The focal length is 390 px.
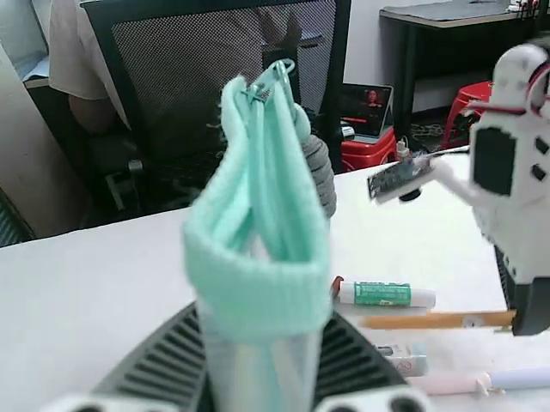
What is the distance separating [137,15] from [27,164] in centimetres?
44.0

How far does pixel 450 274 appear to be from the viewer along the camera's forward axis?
375mm

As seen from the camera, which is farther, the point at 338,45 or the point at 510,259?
the point at 338,45

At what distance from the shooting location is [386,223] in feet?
1.492

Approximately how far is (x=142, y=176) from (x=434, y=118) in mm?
1527

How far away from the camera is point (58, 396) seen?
304 millimetres

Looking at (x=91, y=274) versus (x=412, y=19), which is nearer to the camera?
(x=91, y=274)

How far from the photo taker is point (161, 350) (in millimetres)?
125

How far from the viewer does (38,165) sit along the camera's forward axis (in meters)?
0.860

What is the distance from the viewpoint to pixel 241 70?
70.6 cm

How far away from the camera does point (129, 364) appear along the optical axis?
4.62 inches

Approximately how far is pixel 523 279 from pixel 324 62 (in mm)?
654

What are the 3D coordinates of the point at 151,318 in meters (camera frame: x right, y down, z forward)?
(-0.118, 0.105, 0.367)

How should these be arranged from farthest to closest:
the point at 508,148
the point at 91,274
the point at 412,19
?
the point at 412,19
the point at 91,274
the point at 508,148

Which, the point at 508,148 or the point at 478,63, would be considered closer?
the point at 508,148

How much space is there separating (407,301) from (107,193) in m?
1.039

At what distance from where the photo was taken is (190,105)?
0.687 m

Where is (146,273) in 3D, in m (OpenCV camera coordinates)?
(-0.142, 0.073, 0.424)

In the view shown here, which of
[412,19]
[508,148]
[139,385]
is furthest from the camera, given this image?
[412,19]

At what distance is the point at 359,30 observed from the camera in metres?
1.616

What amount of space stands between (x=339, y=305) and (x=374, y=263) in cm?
7.3

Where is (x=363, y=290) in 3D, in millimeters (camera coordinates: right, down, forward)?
(76, 74, 340)

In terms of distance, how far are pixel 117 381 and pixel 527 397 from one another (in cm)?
28.0
